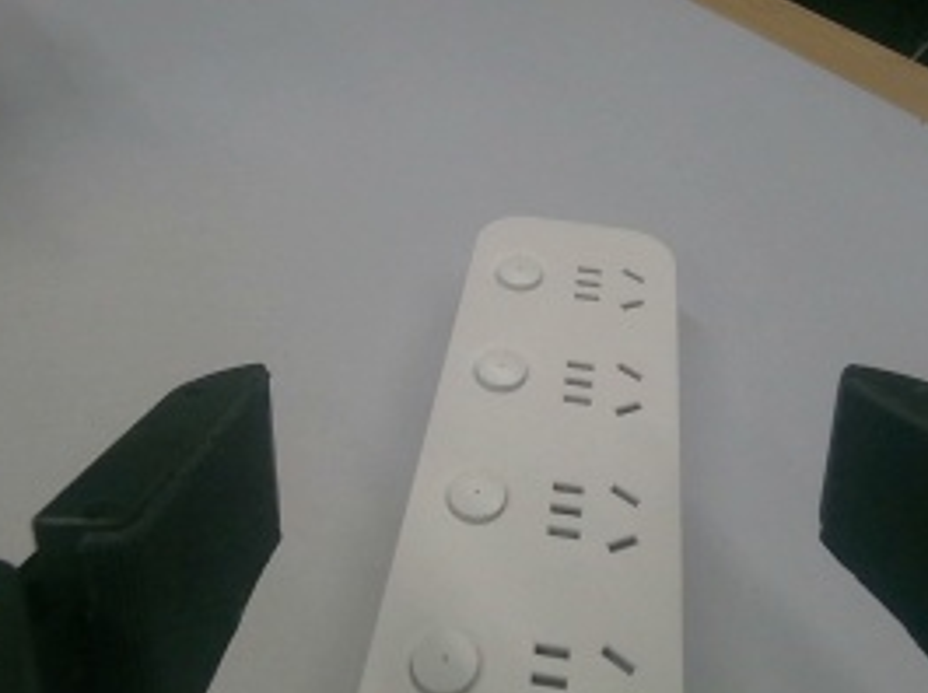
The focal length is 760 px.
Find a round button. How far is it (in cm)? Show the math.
Location: (446, 659)
Edge pixels: (411, 665), (478, 665)
Span in pixels = 478 - 411 = 67 px
Actual span ≈ 1.4 cm
Distance from the camera = focal length · actual span / span in pixels = 760 · 1.4 / 67 = 15.9 cm
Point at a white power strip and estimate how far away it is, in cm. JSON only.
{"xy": [520, 687], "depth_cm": 15.7}
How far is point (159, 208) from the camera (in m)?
0.32
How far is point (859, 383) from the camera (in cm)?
9.2
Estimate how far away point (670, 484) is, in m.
0.19
